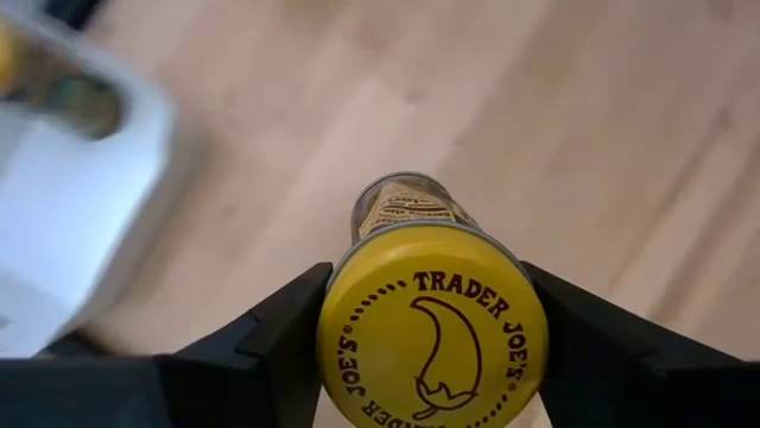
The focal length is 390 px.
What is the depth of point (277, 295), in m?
0.08
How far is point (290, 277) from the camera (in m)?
0.32
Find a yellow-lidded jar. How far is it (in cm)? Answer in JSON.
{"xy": [434, 337], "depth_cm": 7.3}
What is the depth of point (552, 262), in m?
0.34
